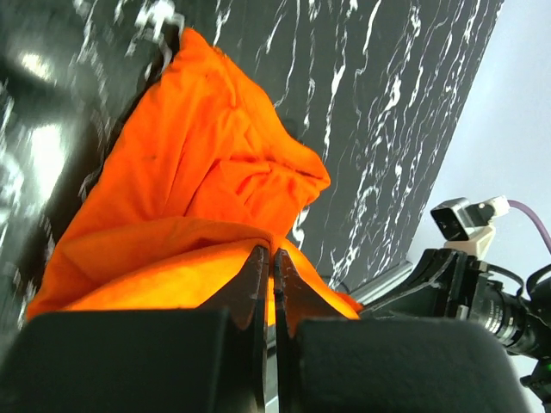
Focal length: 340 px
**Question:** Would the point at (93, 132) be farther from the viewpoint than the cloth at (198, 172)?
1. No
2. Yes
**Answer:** 1.

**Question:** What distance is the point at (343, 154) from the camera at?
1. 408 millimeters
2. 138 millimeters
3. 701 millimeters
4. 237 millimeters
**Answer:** 1.

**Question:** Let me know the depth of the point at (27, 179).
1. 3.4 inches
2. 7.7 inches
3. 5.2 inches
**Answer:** 2.

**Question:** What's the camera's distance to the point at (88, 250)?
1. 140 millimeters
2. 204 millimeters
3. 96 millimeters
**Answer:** 2.

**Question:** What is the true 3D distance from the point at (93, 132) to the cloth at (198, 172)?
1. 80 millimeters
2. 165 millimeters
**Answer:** 1.

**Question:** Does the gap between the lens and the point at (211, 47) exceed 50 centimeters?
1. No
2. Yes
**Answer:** 1.

